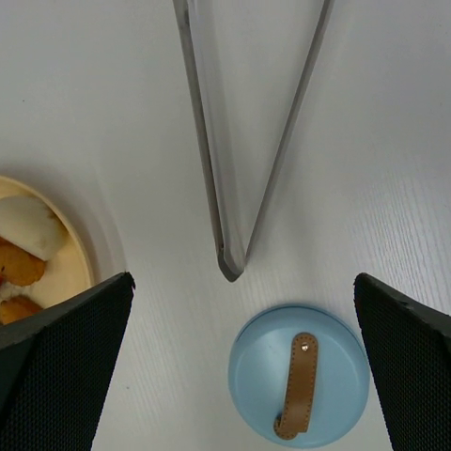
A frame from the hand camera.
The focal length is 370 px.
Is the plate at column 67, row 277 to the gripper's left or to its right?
left

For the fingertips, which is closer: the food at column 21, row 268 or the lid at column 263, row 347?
lid

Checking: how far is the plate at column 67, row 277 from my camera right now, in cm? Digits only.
31.5

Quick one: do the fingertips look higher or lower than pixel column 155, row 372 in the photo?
higher

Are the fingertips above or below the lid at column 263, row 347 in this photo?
above

